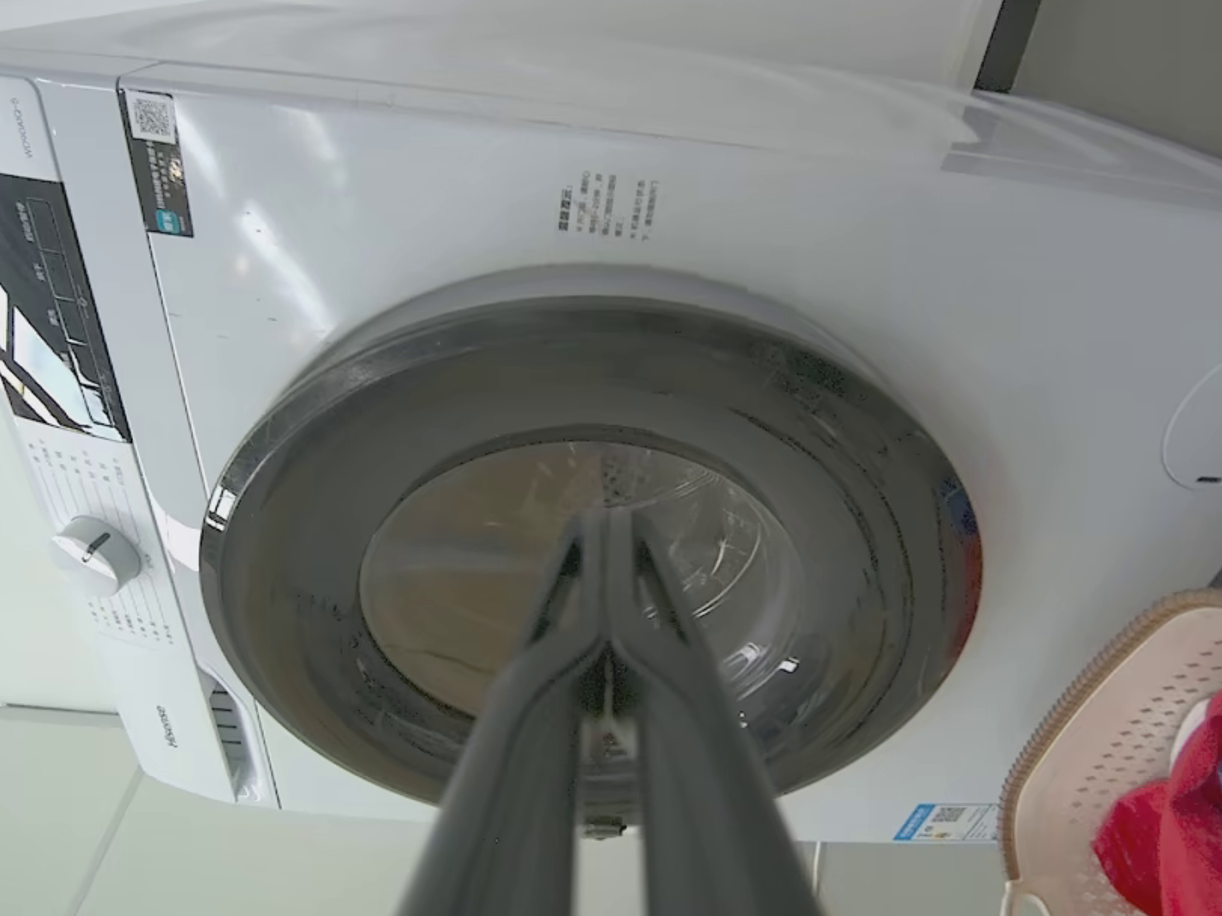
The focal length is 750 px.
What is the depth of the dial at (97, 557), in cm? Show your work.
Real span ~ 5.3 cm
Endpoints: (68, 523), (122, 586)
Span in pixels = sqrt((122 - 68)**2 + (586 - 523)**2) = 83 px
Distance from the camera = focal length * real span / span in pixels = 750 * 5.3 / 83 = 47.9 cm
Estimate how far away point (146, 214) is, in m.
0.357
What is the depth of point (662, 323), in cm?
33.3
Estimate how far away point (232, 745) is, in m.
0.613
